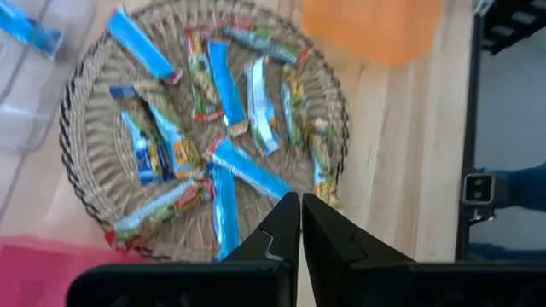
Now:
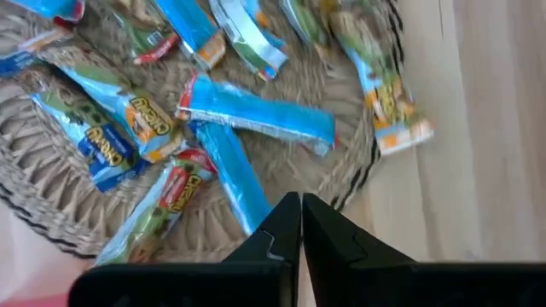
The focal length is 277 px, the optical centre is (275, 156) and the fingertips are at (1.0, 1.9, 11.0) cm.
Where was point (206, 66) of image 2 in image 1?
[230, 134]
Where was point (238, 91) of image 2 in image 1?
[245, 155]
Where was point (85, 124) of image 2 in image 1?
[149, 140]
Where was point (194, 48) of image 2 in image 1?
[229, 123]
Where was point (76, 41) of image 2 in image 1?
[164, 93]
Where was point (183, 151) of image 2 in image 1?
[200, 178]
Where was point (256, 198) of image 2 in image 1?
[232, 222]
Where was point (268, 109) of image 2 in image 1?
[258, 172]
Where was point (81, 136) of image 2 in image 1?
[143, 146]
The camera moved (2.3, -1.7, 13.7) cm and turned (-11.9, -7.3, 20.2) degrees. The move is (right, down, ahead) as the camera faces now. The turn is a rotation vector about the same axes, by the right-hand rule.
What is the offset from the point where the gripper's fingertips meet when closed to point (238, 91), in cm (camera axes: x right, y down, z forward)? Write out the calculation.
Match in image 1: (245, 155)
Lens distortion: small
Without the rotation = (245, 155) rotated by (11.9, 7.3, -20.2) degrees = (271, 102)
Shift in x = 271 - 238 = 33 px
Pixels from centre = 271 - 275 = -4 px
Depth = (focal length · move right - pixels from centre · move ahead) / shift = (277 · 2.3 - (-4) · 13.7) / 33 = (637.1 - (-54.8)) / 33 = 691.9 / 33 = 21.0 cm
Right of the camera = (x - centre x) · depth / focal length = (238 - 275) · 21.0 / 277 = -2.8 cm
Down from the camera = (y - centre y) · depth / focal length = (91 - 156) · 21.0 / 277 = -4.9 cm
Offset = (right, down, depth) - fingertips = (-2.8, -4.9, 21.0) - (1.0, 1.9, 11.0) = (-3.8, -6.8, 10.0) cm
Between the fingers? no
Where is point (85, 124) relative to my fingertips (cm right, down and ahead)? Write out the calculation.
Match in image 1: (149, 140)
Lens distortion: small
Without the rotation = (149, 140) rotated by (11.9, 7.3, -20.2) degrees = (179, 122)
Shift in x = 179 - 85 = 94 px
Pixels from centre = 179 - 275 = -96 px
Depth = (focal length · move right - pixels from centre · move ahead) / shift = (277 · 2.3 - (-96) · 13.7) / 94 = (637.1 - (-1315.2)) / 94 = 1952.3 / 94 = 20.8 cm
Right of the camera ≈ -14.4 cm
Down from the camera ≈ -2.4 cm
Offset = (right, down, depth) - fingertips = (-14.4, -2.4, 20.8) - (1.0, 1.9, 11.0) = (-15.4, -4.3, 9.8) cm
Between the fingers? no
